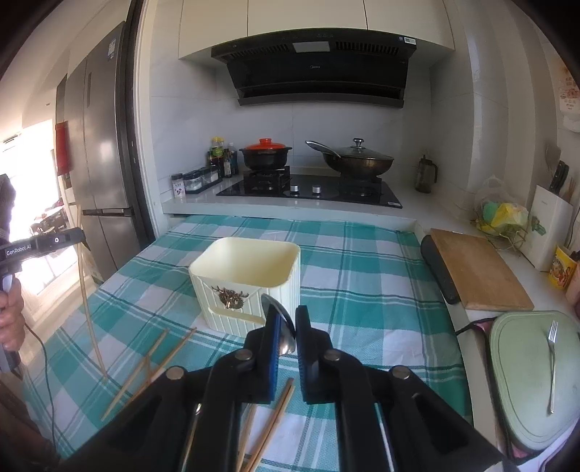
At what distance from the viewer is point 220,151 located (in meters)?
1.145

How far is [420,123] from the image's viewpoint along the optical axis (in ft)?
2.952

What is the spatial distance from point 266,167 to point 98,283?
76.61 inches

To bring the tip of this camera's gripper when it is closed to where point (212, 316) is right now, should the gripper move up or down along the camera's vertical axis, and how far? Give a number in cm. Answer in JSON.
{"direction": "down", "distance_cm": 7.3}

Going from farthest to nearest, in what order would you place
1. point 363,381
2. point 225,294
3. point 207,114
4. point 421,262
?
point 207,114 > point 421,262 > point 225,294 > point 363,381

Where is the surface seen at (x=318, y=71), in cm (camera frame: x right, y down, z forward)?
(15.3, -85.1, 79.4)

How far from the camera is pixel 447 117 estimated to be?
0.672m

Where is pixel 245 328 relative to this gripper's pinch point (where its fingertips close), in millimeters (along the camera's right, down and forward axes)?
(-68, 87, 211)

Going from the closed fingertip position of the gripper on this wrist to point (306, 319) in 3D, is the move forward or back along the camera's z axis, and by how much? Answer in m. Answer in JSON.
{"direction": "back", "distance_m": 0.021}

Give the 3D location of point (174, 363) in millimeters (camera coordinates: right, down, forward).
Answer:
(-186, 185, 301)

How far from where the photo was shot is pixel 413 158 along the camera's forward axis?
100.3cm

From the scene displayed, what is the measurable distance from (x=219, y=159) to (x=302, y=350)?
127.8cm

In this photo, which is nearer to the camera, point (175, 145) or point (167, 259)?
point (167, 259)

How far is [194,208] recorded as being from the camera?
2.777ft

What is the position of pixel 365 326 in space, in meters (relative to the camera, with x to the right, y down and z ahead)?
(0.140, 0.135, 0.364)

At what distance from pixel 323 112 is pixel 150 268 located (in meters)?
1.103

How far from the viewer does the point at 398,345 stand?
32.1 cm

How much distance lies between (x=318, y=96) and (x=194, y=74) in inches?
26.79

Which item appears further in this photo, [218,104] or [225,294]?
[218,104]

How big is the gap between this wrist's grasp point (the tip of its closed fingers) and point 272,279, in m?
0.287

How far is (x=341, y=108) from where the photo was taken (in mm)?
991

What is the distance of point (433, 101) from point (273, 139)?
0.948 metres

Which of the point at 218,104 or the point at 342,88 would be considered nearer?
the point at 342,88

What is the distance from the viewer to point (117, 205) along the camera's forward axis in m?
0.892

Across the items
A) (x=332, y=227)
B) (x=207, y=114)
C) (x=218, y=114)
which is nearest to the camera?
(x=332, y=227)

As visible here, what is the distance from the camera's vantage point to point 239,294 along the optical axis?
0.299 meters

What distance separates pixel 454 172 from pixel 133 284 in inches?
46.96
